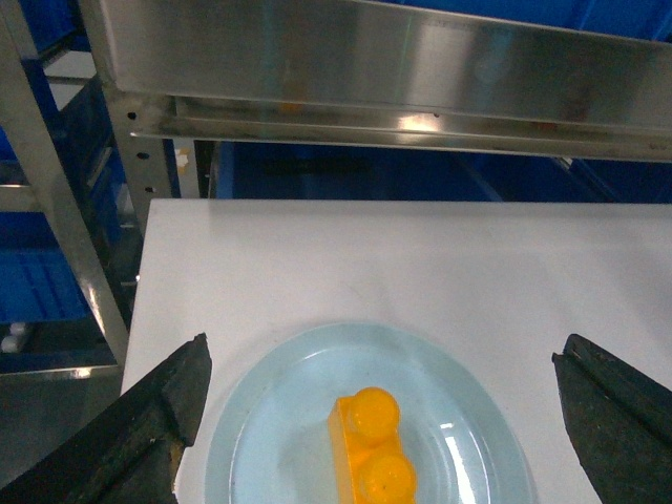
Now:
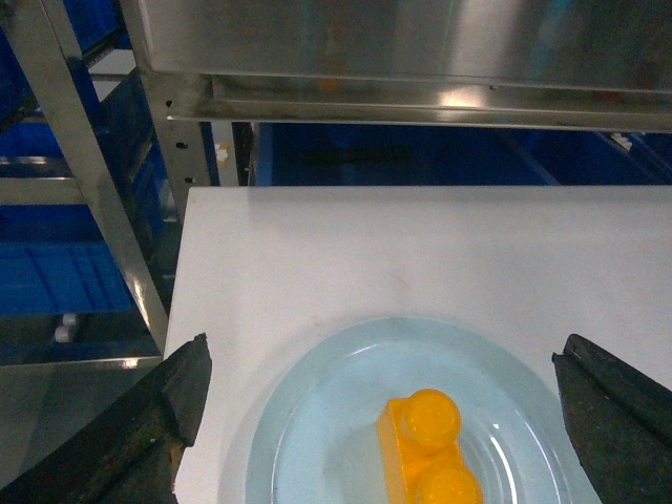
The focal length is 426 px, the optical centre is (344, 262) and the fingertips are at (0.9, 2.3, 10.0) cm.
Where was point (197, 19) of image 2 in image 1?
[161, 45]
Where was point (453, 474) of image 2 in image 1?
[392, 460]
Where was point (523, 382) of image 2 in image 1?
[460, 381]
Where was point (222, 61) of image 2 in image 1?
[185, 84]
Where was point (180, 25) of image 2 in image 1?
[144, 50]
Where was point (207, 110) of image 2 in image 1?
[170, 128]
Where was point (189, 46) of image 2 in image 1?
[153, 69]
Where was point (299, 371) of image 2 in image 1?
[257, 374]
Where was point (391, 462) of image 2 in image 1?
[339, 455]
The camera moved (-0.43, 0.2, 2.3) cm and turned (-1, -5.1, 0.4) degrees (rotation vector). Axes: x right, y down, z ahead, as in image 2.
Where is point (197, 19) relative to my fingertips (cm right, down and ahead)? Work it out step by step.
In image 1: (161, 45)
Lens distortion: small
Corrected for the turn = (161, 45) rotated by (1, 5.1, -0.4) degrees = (202, 44)
Disparity in y = 44 - 19 = 25 px
Pixels from centre = 44 - 262 = -218 px
Depth = (focal length × move down - pixels from centre × move ahead) / disparity = (426 × 0.2 - (-218) × 2.3) / 25 = (85.2 - (-501.4)) / 25 = 586.6 / 25 = 23.5 cm
Right of the camera ≈ -8.2 cm
Down from the camera ≈ -13.7 cm
Offset = (right, down, depth) - fingertips = (-8.2, -13.7, 23.5) - (0.9, 2.3, 10.0) = (-9.1, -16.0, 13.5) cm
Between the fingers? no
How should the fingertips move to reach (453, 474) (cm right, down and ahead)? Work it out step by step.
In image 1: (392, 460)
Lens distortion: small
Corrected for the turn = (392, 460) rotated by (1, 5.1, -0.4) degrees = (432, 453)
Disparity in x = 432 - 453 = -21 px
Pixels from centre = 432 - 344 = 88 px
Depth = (focal length × move right - pixels from centre × move ahead) / disparity = (426 × (-0.43) - 88 × 2.3) / (-21) = (-183.18 - 202.4) / (-21) = -385.58 / (-21) = 18.4 cm
Right of the camera = (x - centre x) × depth / focal length = (453 - 344) × 18.4 / 426 = 4.7 cm
Down from the camera = (y - centre y) × depth / focal length = (474 - 262) × 18.4 / 426 = 9.2 cm
Offset = (right, down, depth) - fingertips = (4.7, 9.2, 18.4) - (0.9, 2.3, 10.0) = (3.8, 6.9, 8.4) cm
Between the fingers? no
